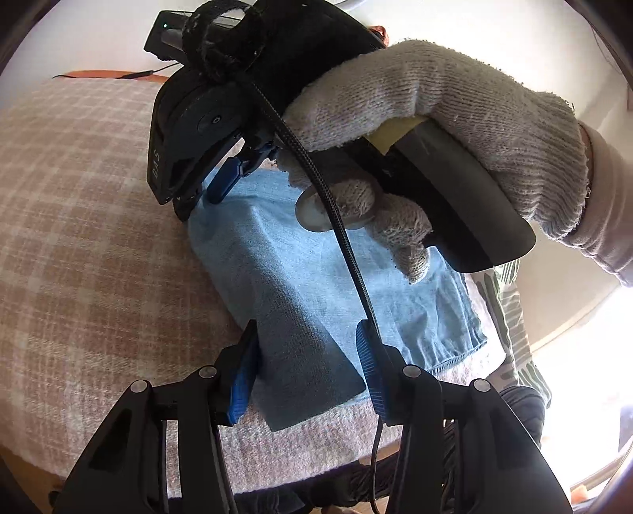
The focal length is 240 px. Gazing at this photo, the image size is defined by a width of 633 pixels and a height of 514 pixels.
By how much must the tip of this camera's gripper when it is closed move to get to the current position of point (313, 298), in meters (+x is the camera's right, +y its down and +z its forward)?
(0.001, -0.006, 0.064)

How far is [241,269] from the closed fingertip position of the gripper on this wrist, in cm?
5.3

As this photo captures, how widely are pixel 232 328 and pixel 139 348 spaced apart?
6.6cm

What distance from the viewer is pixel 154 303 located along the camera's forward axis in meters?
0.13

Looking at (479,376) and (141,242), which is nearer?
(141,242)

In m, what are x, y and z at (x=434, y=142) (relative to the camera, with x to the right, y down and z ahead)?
(0.039, -0.038, 0.064)

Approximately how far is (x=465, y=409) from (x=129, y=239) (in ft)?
0.71

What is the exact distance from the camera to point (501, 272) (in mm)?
780

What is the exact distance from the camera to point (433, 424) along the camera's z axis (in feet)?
0.17

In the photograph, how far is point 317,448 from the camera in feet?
0.44

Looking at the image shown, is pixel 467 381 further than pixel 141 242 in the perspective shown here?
Yes

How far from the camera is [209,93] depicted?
0.182 ft

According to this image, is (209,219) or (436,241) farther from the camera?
(209,219)

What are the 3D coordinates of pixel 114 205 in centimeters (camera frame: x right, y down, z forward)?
(-16.4, -4.7, 14.7)

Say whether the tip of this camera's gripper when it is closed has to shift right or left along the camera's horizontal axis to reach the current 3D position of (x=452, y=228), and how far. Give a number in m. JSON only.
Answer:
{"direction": "right", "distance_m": 0.048}

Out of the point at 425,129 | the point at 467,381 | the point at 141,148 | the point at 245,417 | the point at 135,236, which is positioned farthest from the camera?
the point at 467,381

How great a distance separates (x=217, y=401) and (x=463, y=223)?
0.326 ft

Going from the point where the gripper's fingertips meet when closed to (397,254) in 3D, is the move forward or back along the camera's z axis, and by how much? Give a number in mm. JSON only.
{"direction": "back", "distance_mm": 38}

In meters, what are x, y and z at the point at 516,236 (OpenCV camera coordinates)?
(0.069, -0.009, 0.061)

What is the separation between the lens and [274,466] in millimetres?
112

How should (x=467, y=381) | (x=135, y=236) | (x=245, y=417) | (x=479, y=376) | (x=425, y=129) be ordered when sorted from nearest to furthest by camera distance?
(x=425, y=129) → (x=245, y=417) → (x=135, y=236) → (x=467, y=381) → (x=479, y=376)

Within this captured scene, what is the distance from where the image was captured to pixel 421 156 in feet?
0.22

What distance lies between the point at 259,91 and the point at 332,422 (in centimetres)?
19.8

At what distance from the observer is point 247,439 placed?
117 millimetres

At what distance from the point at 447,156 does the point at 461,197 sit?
0.045 ft

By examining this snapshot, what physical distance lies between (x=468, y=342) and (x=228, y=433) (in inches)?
12.66

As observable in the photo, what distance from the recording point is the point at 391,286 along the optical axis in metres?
0.27
